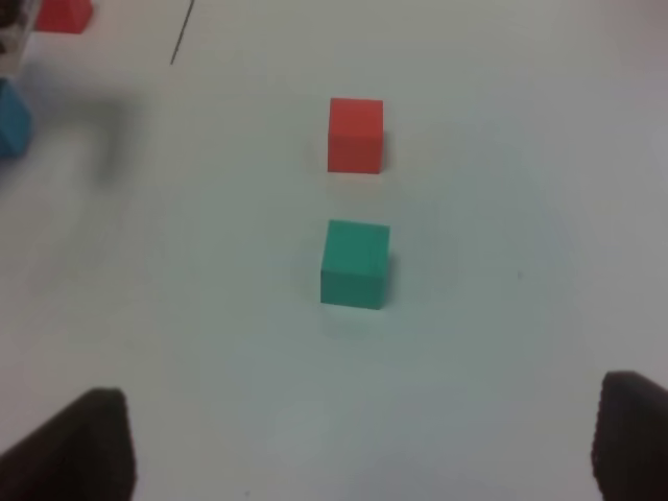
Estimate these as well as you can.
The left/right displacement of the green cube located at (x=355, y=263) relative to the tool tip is 0.7 inches to the right.
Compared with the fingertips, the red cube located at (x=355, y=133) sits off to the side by 0.9 inches to the right.
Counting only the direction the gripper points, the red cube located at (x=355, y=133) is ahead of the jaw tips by 14.2 inches.
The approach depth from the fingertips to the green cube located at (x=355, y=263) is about 10.0 inches.
